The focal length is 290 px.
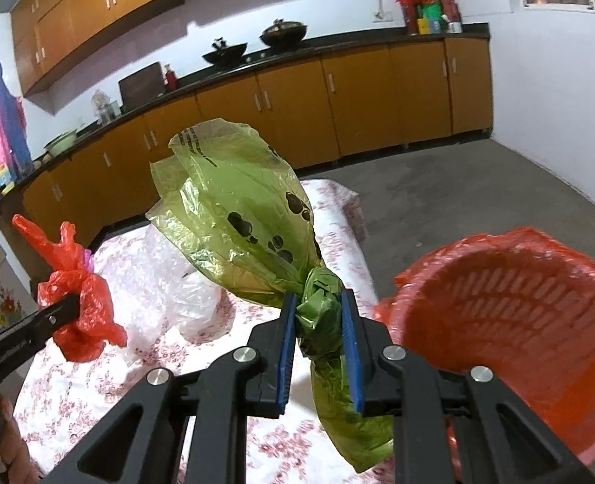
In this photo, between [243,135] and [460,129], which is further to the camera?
[460,129]

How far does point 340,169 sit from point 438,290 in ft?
5.146

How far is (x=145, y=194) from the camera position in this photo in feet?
5.891

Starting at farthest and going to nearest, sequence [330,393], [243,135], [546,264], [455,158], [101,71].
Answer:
[101,71]
[455,158]
[546,264]
[243,135]
[330,393]

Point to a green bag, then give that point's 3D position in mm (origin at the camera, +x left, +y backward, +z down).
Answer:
(246,227), at (21, -114, -6)

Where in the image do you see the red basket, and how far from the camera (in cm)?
(525, 325), 29.3 cm

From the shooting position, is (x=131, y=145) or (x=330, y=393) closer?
(x=330, y=393)

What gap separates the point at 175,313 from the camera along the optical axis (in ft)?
0.926

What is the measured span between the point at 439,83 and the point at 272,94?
1051mm

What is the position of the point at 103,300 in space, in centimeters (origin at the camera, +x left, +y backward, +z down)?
(15.1, -18.2, 4.7)

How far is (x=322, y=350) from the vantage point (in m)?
0.111

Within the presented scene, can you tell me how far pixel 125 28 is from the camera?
1419 millimetres

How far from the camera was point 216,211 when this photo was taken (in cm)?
11.2

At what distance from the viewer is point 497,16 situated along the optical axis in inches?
40.41

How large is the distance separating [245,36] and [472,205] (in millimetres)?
1892

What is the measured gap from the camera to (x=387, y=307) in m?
0.265

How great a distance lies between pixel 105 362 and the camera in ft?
0.942

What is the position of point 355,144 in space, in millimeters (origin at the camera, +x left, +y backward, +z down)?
(-356, -1691, -606)

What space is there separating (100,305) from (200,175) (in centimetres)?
14.8
